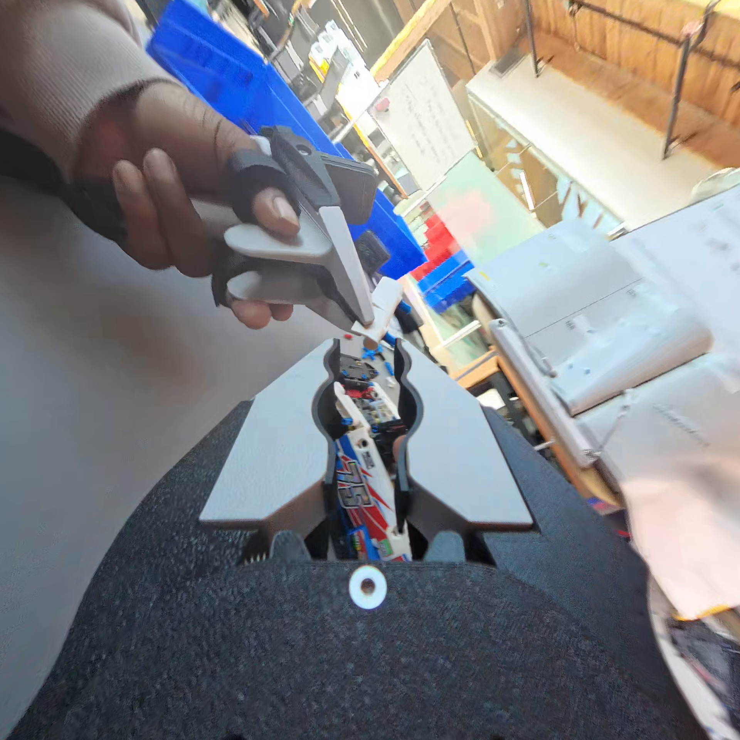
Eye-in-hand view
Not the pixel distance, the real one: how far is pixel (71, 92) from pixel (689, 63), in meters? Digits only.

5.142

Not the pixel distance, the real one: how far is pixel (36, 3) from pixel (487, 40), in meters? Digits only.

6.937

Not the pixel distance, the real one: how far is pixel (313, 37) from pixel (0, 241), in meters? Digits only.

4.722

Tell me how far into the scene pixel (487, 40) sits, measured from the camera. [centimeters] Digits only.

471.5

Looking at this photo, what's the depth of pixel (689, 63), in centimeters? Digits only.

299.1

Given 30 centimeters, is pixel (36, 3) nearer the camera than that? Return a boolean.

True

